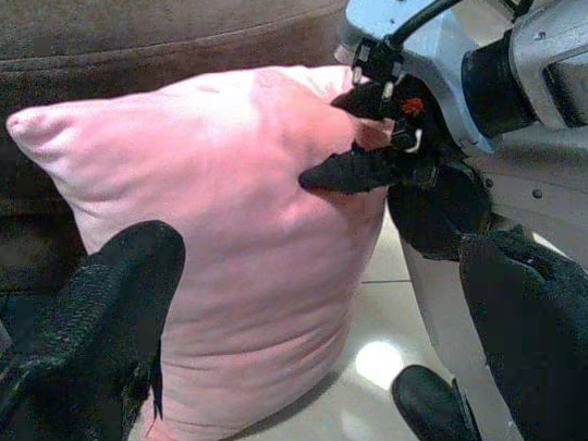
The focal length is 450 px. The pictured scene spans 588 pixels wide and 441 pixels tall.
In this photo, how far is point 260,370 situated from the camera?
0.41 metres

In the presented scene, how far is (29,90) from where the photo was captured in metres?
0.29

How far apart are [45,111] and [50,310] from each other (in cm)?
21.3

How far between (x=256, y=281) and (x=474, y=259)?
23.8 centimetres

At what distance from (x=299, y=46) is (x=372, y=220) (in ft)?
0.55

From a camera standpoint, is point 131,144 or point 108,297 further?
point 131,144

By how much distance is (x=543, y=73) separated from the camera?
206 mm

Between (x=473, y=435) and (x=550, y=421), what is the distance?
0.55 metres

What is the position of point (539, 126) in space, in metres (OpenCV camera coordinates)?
(0.147, -0.056, 0.267)

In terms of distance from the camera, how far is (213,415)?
1.462 feet

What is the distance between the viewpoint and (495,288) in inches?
3.51

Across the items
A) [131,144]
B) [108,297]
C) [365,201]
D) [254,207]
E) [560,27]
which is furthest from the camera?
[365,201]

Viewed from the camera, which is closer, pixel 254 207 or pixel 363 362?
pixel 254 207

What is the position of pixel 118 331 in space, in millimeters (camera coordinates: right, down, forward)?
(-27, 17, 68)

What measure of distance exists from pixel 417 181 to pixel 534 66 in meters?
0.09

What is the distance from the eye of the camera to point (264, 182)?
291mm

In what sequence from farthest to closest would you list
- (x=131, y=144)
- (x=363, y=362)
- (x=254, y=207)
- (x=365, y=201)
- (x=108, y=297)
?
1. (x=363, y=362)
2. (x=365, y=201)
3. (x=254, y=207)
4. (x=131, y=144)
5. (x=108, y=297)

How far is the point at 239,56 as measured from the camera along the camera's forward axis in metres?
0.36

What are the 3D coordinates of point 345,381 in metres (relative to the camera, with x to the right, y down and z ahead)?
(0.069, 0.218, 0.603)

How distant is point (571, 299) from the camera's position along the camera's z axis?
0.07m

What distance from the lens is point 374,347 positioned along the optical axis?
0.64 m

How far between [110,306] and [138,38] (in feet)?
0.94

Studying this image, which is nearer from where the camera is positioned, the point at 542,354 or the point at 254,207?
the point at 542,354
